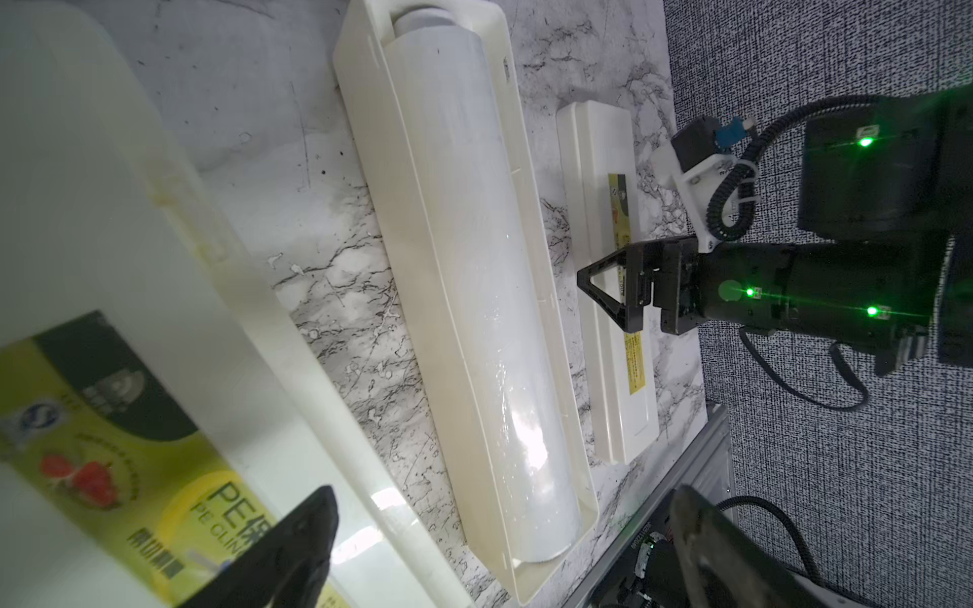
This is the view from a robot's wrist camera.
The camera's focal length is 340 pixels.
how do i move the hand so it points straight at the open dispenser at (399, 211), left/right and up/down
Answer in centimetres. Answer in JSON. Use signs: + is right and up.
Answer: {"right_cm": -5.4, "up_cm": 4.9}
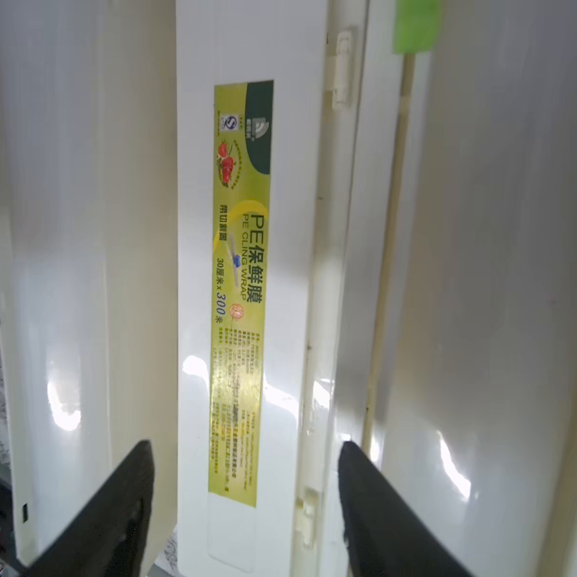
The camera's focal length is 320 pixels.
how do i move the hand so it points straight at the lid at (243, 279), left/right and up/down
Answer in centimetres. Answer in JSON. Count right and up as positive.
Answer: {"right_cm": -0.4, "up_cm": 3.2}
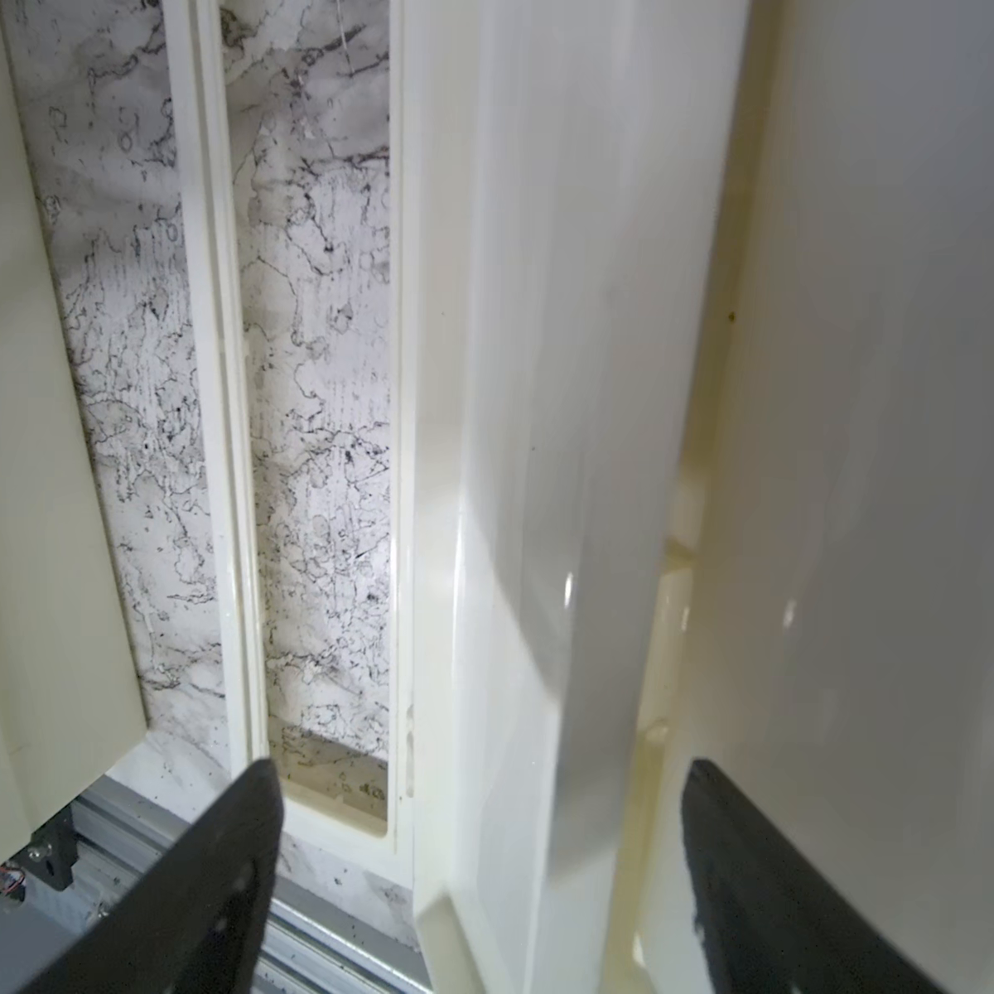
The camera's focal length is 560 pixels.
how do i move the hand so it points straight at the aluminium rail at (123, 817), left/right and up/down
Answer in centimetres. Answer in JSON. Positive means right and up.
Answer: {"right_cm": -19.4, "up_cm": -18.9}
